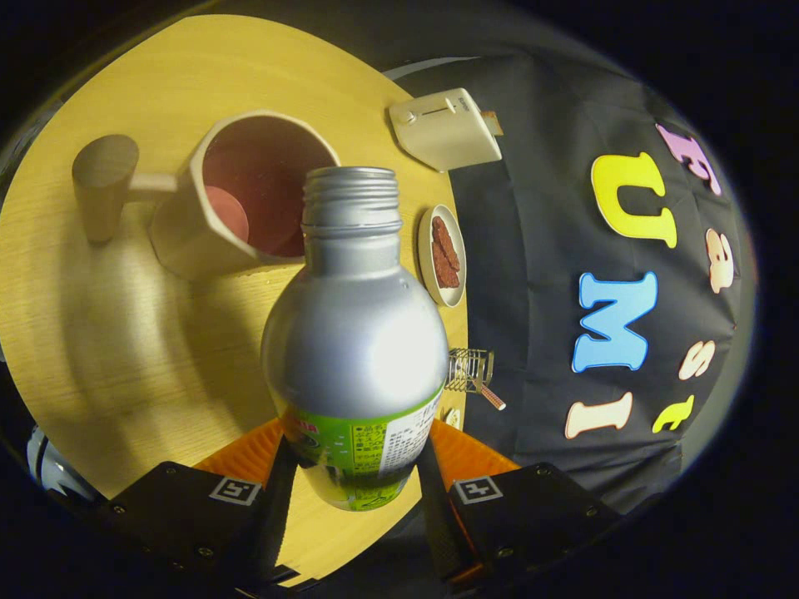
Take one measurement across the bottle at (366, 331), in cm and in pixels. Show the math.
Actual size: about 5.8 cm
Edges: (263, 365), (437, 309)
Apparent size = sqrt((437 - 263)^2 + (365 - 309)^2) = 183 px
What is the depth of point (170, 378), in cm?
16.0
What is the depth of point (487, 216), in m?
0.693
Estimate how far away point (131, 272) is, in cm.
14.0
